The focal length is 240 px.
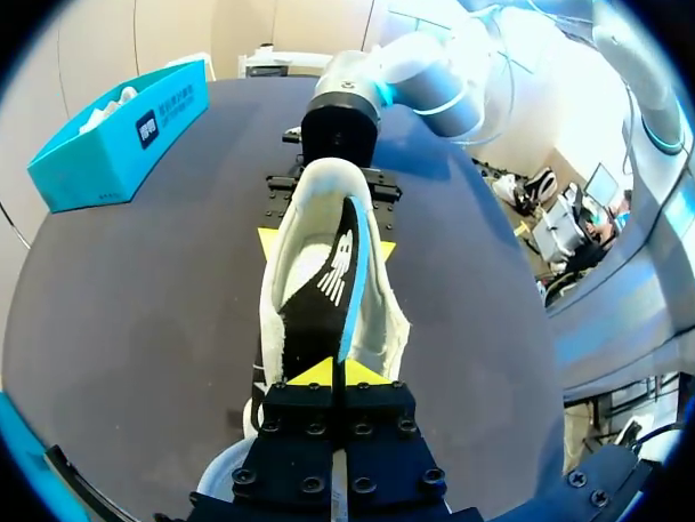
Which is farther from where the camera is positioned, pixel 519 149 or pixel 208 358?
pixel 519 149

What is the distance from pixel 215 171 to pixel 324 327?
12.40 inches

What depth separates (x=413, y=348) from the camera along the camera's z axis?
0.711 feet

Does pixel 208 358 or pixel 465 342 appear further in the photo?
pixel 465 342

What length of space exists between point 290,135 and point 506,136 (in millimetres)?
2478

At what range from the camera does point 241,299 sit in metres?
0.21

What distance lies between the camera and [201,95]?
0.39 metres

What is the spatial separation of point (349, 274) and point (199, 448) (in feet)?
0.64

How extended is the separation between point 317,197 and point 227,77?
2241 mm

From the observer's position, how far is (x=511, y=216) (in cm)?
179.8

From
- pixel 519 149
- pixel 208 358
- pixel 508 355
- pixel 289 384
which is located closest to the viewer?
pixel 289 384

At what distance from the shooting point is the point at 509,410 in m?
0.19

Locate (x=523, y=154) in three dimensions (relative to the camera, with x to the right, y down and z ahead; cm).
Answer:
(189.9, -115.0, 190.4)

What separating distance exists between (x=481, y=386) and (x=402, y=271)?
158 millimetres

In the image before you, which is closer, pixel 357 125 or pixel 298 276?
pixel 298 276

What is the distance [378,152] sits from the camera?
400 millimetres

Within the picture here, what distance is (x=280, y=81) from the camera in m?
0.60

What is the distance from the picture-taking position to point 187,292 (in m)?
0.20

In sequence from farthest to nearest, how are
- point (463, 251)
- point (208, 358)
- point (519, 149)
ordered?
point (519, 149) → point (463, 251) → point (208, 358)

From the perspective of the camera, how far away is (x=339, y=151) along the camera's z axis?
20.3 cm

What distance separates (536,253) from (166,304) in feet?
7.56

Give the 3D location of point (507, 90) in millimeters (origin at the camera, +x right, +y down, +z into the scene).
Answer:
(1389, -1471, 1341)

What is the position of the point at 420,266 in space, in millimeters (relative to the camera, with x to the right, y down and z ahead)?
(85, 6, 274)
